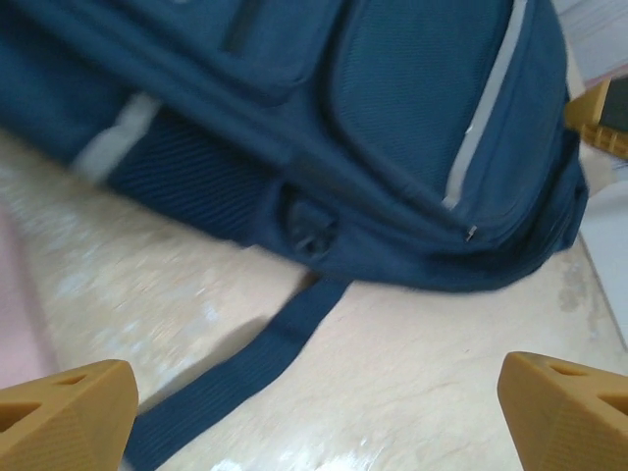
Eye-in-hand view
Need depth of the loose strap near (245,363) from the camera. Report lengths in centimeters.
Close to 19.7 cm.
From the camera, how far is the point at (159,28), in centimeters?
Its depth is about 15.0 cm.
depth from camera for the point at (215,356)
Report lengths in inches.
Somewhere near 7.7 in.
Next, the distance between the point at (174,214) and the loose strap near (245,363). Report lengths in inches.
They're about 3.4 in apart.
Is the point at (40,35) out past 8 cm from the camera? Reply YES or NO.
YES.
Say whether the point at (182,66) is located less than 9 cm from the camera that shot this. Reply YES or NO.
NO.
